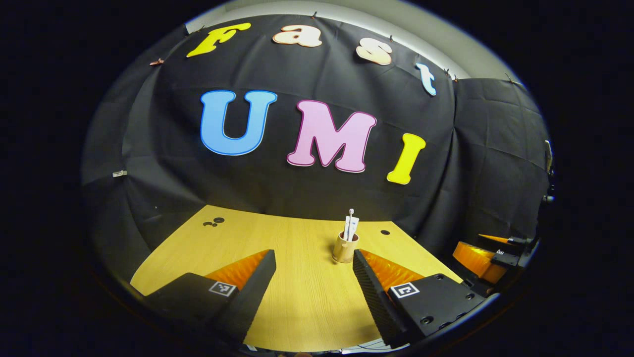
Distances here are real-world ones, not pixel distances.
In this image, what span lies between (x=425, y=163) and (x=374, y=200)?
0.388m

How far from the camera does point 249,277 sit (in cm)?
8.9

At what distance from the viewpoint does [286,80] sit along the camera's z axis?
1.657ft

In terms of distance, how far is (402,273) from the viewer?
89mm

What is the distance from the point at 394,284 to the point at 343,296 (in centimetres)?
40.1

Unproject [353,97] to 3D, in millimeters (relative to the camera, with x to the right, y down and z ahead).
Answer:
(157, -404, 570)

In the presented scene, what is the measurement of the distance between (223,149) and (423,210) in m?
1.189

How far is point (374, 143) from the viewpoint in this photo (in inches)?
26.01

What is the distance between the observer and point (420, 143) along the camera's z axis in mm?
679

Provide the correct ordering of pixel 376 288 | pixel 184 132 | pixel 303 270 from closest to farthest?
pixel 376 288
pixel 303 270
pixel 184 132

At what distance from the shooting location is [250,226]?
2.100ft

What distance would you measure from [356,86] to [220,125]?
600 mm

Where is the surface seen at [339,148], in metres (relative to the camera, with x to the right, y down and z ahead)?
(0.099, -0.160, 0.652)

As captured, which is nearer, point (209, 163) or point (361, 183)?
point (209, 163)

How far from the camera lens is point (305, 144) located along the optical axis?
62.2 centimetres

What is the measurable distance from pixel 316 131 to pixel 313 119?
5.9cm

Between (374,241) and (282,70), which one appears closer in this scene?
(282,70)

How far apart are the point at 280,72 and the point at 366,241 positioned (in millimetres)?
925

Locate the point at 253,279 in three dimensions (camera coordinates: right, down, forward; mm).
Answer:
(-45, 79, 88)

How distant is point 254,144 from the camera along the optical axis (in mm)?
584

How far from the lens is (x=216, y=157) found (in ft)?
1.906

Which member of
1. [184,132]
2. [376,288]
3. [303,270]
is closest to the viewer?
[376,288]
